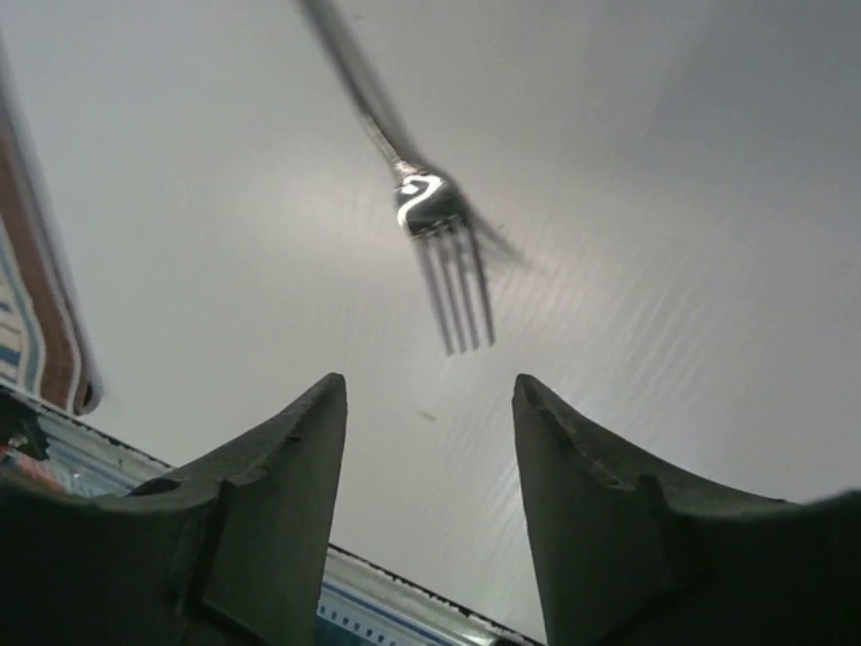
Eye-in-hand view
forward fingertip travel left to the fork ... 75 millimeters
